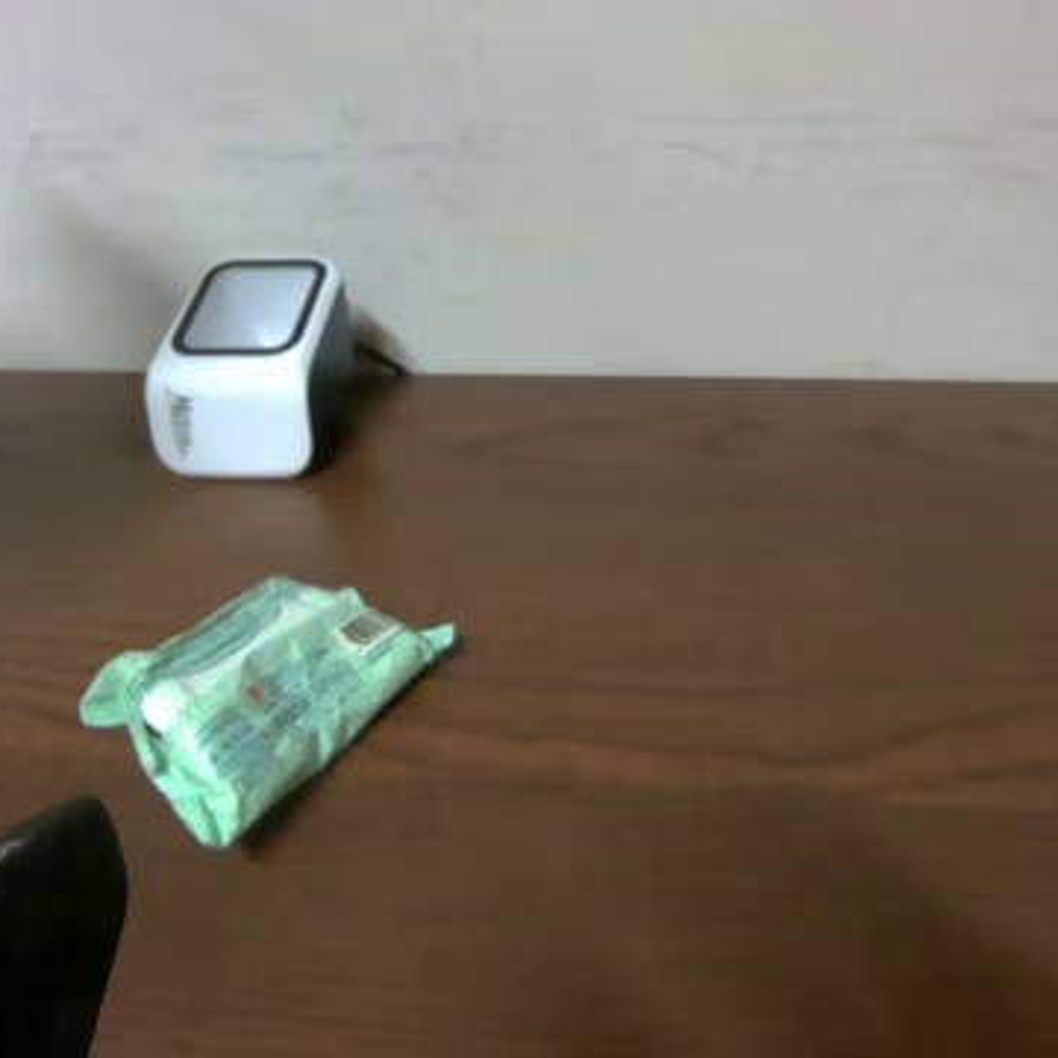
If I'm looking through this camera, how far away is the packet, in m? Format: JSON
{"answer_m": 0.305}

How wide is the packet, for grasping purposes, in m? Format: JSON
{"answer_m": 0.064}

The packet length, in m? Format: JSON
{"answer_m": 0.096}

